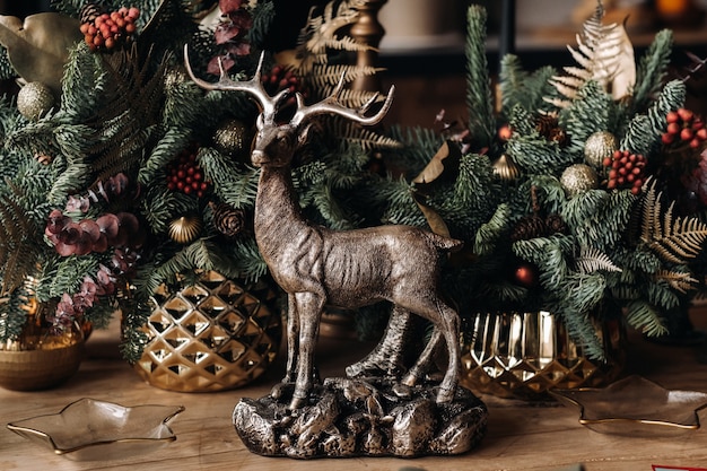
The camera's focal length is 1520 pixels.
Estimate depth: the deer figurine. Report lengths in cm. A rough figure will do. ~117 cm
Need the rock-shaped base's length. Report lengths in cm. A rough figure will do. ~20 cm
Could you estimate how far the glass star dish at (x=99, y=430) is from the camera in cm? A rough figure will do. ~122 cm
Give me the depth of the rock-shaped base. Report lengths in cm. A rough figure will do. ~117 cm
